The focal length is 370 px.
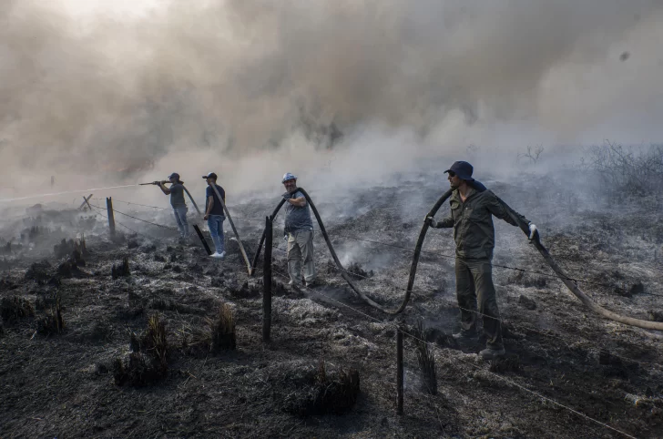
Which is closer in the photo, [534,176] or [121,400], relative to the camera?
[121,400]

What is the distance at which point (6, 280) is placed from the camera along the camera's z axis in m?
7.48

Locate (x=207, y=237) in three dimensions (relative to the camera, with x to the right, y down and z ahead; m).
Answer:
(-4.06, 0.58, 12.24)

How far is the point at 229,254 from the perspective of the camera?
32.6ft

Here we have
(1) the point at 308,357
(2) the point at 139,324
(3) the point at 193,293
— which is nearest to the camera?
(1) the point at 308,357

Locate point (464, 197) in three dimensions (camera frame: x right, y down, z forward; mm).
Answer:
(1649, -276, 4633)

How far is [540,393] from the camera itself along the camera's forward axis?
3.79 m

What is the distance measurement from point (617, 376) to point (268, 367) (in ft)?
12.6

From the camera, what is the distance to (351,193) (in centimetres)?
1747

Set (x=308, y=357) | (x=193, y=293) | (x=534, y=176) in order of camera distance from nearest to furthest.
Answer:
(x=308, y=357) → (x=193, y=293) → (x=534, y=176)

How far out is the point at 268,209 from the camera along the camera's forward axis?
15.6m

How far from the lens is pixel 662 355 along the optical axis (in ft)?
15.1

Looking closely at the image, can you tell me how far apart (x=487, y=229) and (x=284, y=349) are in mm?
2888

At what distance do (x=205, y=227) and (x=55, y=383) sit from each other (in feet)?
37.2

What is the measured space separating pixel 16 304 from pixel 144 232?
350 inches

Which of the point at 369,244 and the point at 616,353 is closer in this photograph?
the point at 616,353

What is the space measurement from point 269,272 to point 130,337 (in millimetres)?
1889

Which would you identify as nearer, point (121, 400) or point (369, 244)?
point (121, 400)

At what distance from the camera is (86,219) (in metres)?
16.6

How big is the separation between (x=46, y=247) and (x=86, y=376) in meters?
10.5

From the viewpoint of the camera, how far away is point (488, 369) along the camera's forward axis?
420 centimetres

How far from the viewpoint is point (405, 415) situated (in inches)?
134

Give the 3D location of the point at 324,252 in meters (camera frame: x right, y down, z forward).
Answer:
(-0.18, 0.88, 9.90)
